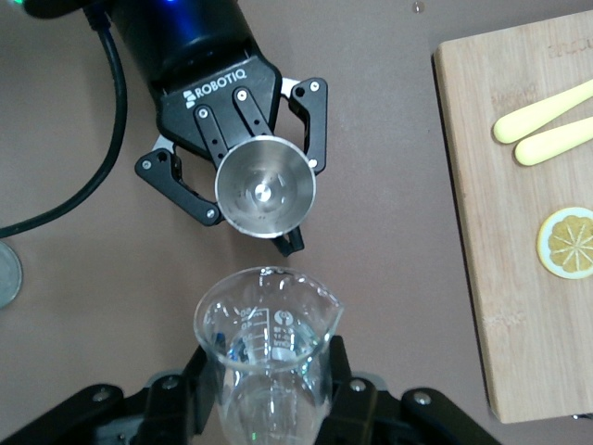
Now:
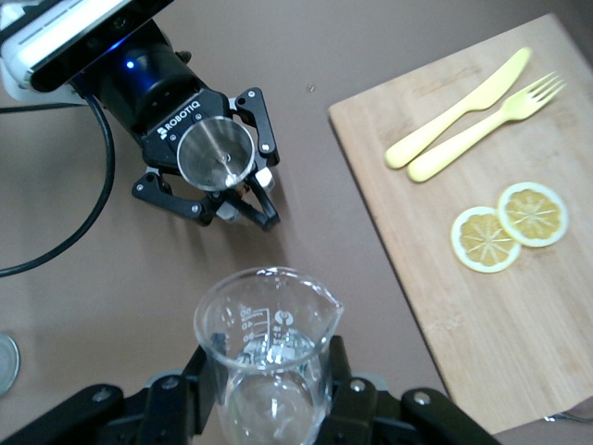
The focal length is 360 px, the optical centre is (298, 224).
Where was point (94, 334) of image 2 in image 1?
[112, 259]
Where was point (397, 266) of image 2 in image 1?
[474, 253]
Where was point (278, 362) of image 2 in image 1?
moved
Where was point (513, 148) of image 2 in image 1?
out of view
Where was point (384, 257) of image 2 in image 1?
[457, 236]
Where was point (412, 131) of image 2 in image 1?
[533, 101]
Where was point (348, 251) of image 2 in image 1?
[420, 223]
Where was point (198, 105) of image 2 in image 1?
moved
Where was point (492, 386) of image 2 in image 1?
[533, 382]
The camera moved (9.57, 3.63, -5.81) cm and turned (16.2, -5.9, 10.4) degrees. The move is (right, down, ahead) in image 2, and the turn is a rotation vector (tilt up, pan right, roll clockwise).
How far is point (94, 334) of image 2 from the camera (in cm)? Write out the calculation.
In image 1: (112, 259)
Lens distortion: small
Corrected for the turn = (112, 259) rotated by (-16.2, 5.9, -10.4) degrees = (163, 395)
Disparity in x = 163 - 94 = 69 px
Pixels from centre = 163 - 298 = -135 px
Depth = (focal length * move right - pixels from centre * move ahead) / disparity = (360 * 9.57 - (-135) * (-5.81)) / 69 = (3445.2 - 784.35) / 69 = 2660.85 / 69 = 38.6 cm
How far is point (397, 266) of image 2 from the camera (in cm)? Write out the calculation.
In image 1: (474, 253)
Lens distortion: small
Corrected for the turn = (474, 253) rotated by (-16.2, 5.9, -10.4) degrees = (546, 324)
Disparity in x = 546 - 397 = 149 px
Pixels from centre = 546 - 298 = 248 px
Depth = (focal length * move right - pixels from centre * move ahead) / disparity = (360 * 9.57 - 248 * (-5.81)) / 149 = (3445.2 - (-1440.88)) / 149 = 4886.08 / 149 = 32.8 cm
